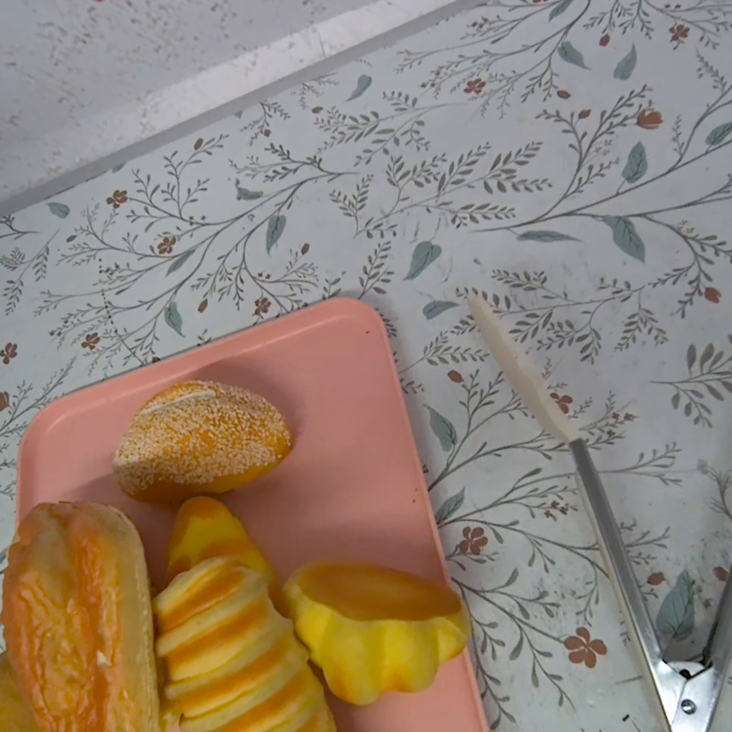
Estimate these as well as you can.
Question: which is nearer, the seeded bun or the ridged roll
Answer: The ridged roll, it seems.

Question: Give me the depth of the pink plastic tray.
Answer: It's about 15.0 in away.

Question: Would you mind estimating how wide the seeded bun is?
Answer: It's about 2.6 in across.

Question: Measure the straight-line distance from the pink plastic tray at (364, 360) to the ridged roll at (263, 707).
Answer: My estimate is 8.1 in.

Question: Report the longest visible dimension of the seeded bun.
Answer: That's around 4.0 in.

